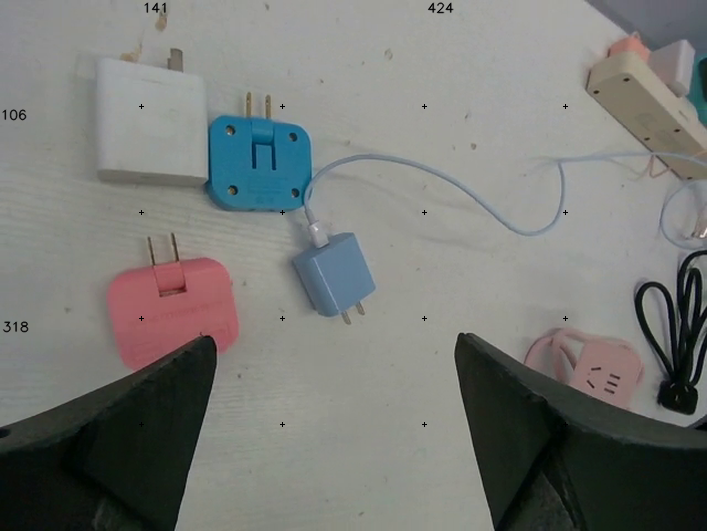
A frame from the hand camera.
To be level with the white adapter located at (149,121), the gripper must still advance 12.2 centimetres.
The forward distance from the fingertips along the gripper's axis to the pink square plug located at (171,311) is 6.1 centimetres.
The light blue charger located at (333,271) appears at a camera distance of 27.7 centimetres.
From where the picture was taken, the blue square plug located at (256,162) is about 26.4 centimetres away.
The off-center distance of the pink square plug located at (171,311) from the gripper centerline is 9.6 centimetres to the left.
